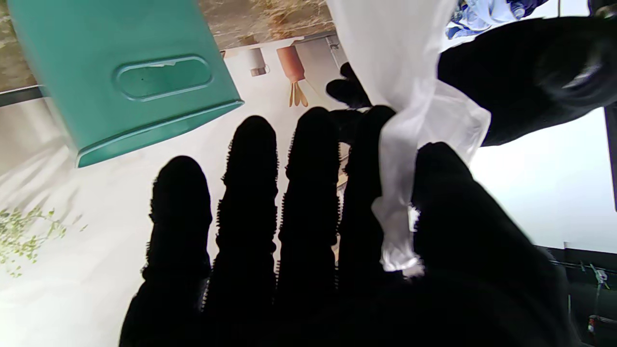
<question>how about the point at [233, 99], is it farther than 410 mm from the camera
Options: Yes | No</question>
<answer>No</answer>
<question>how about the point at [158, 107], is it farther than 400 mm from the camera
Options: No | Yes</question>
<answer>No</answer>
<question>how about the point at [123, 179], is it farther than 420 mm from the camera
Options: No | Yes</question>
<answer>Yes</answer>
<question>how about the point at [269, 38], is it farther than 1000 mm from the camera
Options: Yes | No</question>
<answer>No</answer>
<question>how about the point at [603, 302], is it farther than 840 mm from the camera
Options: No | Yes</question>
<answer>Yes</answer>
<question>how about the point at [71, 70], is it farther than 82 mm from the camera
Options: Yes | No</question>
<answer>Yes</answer>
